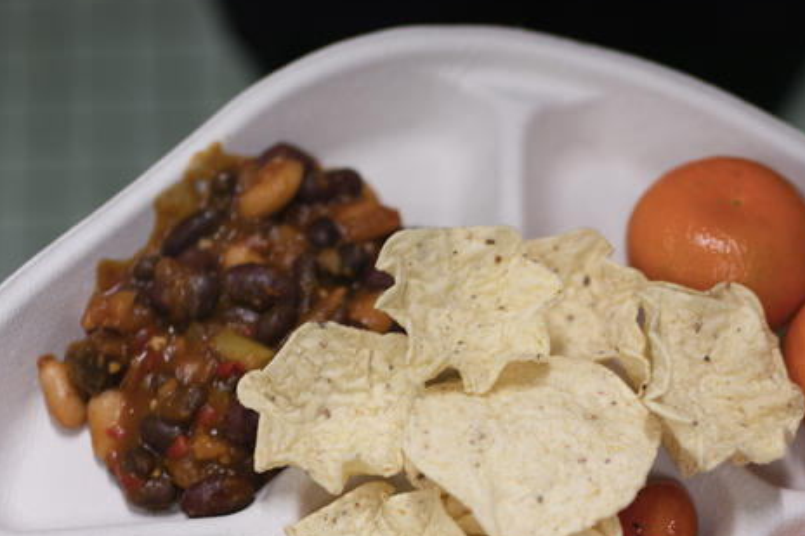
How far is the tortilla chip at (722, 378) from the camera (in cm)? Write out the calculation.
Edges: (720, 283), (720, 466)
True size ≈ 3.9 cm
Apparent size = 466 - 283 = 183 px
Focal length ≈ 1530 px
Distance = focal length * true size / apparent size = 1530 * 3.9 / 183 = 32.6 cm
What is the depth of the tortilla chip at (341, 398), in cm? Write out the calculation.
Edges: (236, 387), (422, 387)
True size ≈ 4.0 cm
Apparent size = 422 - 236 = 186 px
Distance = focal length * true size / apparent size = 1530 * 4.0 / 186 = 32.9 cm
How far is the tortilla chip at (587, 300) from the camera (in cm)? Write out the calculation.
Edges: (591, 229), (630, 385)
True size ≈ 3.6 cm
Apparent size = sqrt((630 - 591)^2 + (385 - 229)^2) = 161 px
Distance = focal length * true size / apparent size = 1530 * 3.6 / 161 = 34.2 cm
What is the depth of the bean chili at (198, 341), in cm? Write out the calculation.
Edges: (359, 173), (114, 482)
True size ≈ 9.2 cm
Apparent size = sqrt((359 - 114)^2 + (482 - 173)^2) = 394 px
Distance = focal length * true size / apparent size = 1530 * 9.2 / 394 = 35.7 cm
